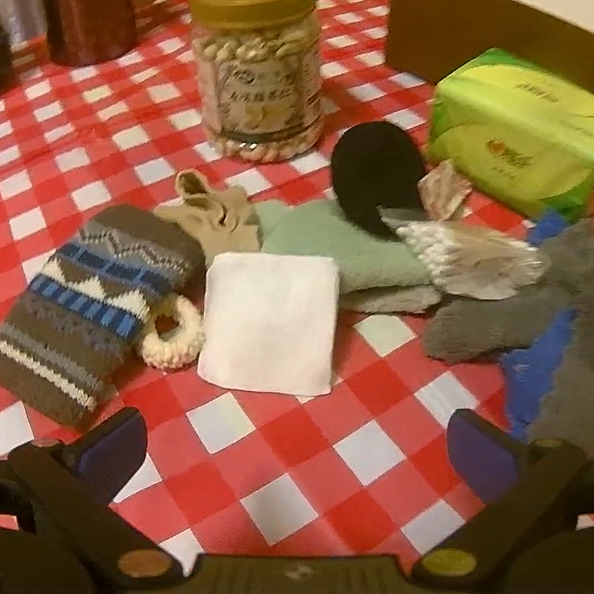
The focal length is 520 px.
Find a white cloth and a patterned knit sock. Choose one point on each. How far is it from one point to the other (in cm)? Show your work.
White cloth: at (270, 311), depth ~ 27.6 cm
Patterned knit sock: at (65, 336), depth ~ 26.8 cm
Gap across the image ~ 11.5 cm
Depth gap = 27.6 - 26.8 = 0.8 cm
Straight-line distance = sqrt(gap across the image**2 + depth gap**2) = sqrt(11.5**2 + 0.8**2) = 11.5 cm
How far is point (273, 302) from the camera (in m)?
0.277
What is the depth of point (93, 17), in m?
0.488
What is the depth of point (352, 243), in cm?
29.9
